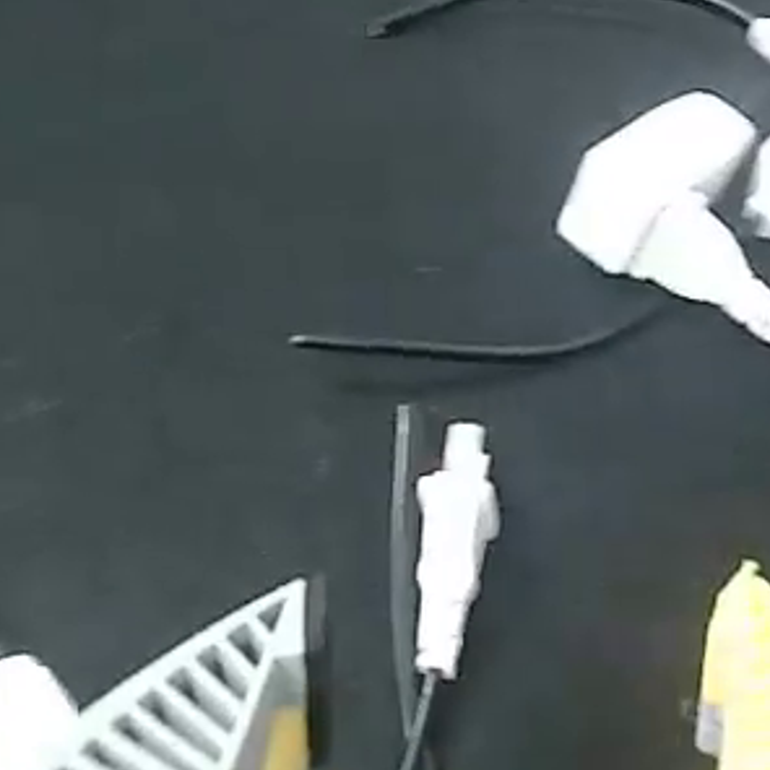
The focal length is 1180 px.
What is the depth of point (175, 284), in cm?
29.4
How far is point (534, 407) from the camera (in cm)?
27.1
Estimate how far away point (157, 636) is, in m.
0.241
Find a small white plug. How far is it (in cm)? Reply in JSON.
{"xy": [459, 498], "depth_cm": 24.1}
